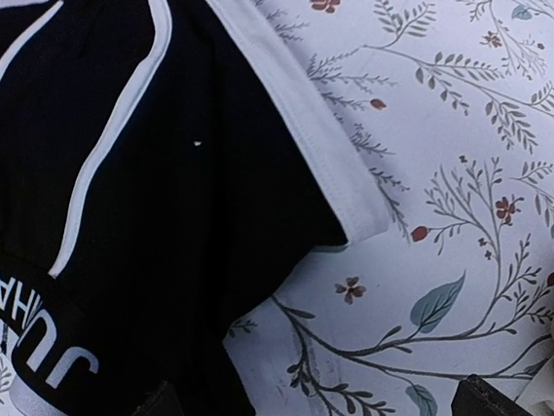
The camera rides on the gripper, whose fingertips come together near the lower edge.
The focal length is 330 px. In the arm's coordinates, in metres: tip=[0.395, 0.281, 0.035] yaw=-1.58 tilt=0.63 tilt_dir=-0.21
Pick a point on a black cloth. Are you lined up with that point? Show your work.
Black cloth: pixel (204, 208)
Where the gripper would land if it went straight down: (307, 380)
Gap right in the picture ≈ -0.035 m
Gap up in the picture ≈ 0.062 m
Picture right, in the arm's axes = (cos(yaw), sin(yaw)) = (cos(-1.58), sin(-1.58)) = (-0.009, -1.000)
Picture up, in the arm's axes = (-sin(yaw), cos(yaw)) = (1.000, -0.009)
Move = gap right × picture right + gap up × picture up = -0.035 × (-0.009, -1.000) + 0.062 × (1.000, -0.009) = (0.062, 0.034) m
New position = tip + move = (0.395, 0.281) + (0.062, 0.034) = (0.457, 0.315) m
Distance to move = √(0.062² + 0.034²) = 0.071 m
Lined up (within 0.02 m)? 0.071 ≥ 0.02, so no
